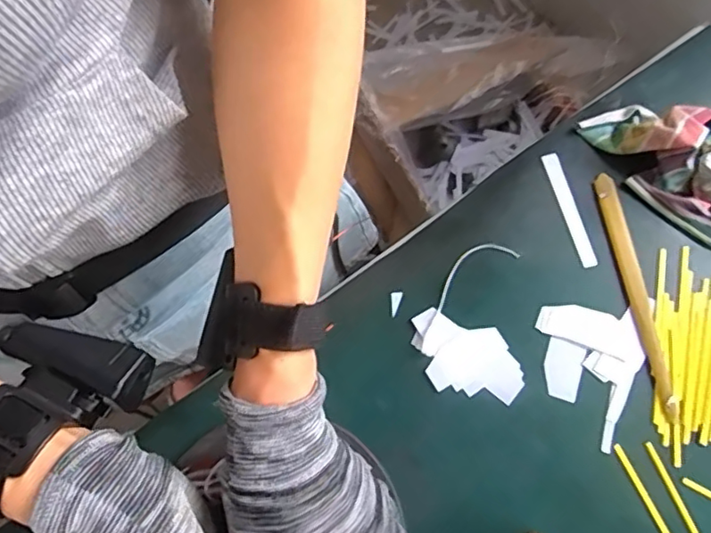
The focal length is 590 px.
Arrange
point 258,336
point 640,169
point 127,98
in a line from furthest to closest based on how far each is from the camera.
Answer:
point 640,169 > point 258,336 > point 127,98

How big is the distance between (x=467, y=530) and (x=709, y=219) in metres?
0.330

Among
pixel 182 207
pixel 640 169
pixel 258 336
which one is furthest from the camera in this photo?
pixel 640 169

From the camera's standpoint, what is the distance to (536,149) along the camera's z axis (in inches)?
21.51

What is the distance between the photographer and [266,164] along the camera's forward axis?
267mm

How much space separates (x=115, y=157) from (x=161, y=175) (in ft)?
0.164

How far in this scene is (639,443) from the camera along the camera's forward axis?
18.65 inches

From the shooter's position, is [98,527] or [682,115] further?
[682,115]

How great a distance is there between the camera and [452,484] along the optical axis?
0.468 meters

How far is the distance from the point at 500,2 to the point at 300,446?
1.424m

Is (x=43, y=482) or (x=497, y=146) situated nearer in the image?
(x=43, y=482)

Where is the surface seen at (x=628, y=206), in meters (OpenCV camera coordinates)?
(0.245, -0.054, 0.536)

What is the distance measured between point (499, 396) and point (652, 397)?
0.401 ft

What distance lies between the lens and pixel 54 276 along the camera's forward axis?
0.315 m

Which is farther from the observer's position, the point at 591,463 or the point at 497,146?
the point at 497,146

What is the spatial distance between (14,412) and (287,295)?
0.434 ft

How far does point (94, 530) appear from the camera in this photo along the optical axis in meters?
0.250

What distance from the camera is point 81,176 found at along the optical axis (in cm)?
24.7

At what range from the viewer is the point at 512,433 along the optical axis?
1.564ft

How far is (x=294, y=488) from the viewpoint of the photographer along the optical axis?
0.907 feet

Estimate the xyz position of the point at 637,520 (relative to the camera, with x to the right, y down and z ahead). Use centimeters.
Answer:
(21.6, 19.6, 45.8)

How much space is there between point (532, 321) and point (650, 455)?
0.136m

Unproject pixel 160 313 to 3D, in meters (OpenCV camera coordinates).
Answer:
(-0.141, 0.034, 0.418)
